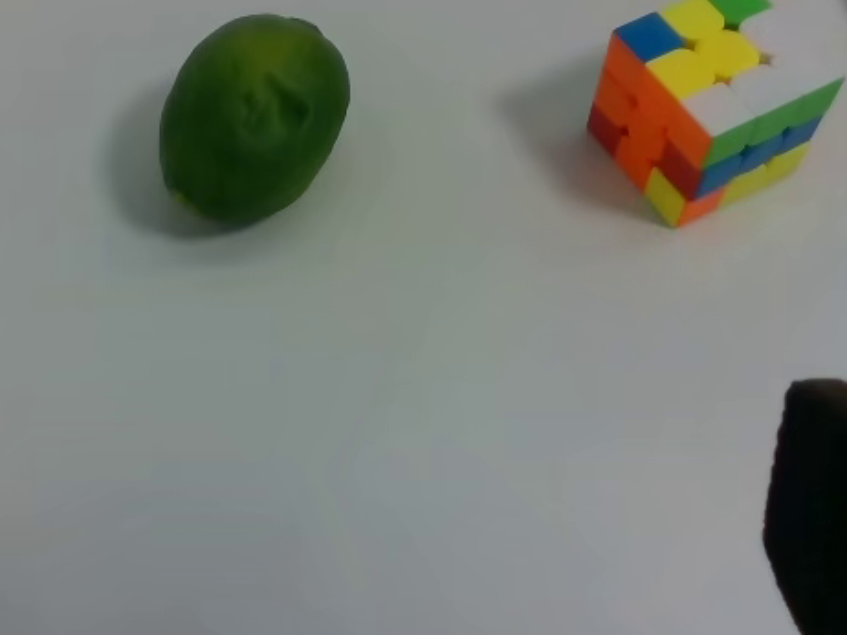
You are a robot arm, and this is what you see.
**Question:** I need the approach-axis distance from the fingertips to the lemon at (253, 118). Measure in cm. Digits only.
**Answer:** 20.6

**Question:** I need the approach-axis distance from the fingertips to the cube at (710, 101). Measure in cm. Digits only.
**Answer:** 19.8

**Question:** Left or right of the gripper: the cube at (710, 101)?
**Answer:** right

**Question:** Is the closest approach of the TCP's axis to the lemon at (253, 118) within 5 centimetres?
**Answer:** yes

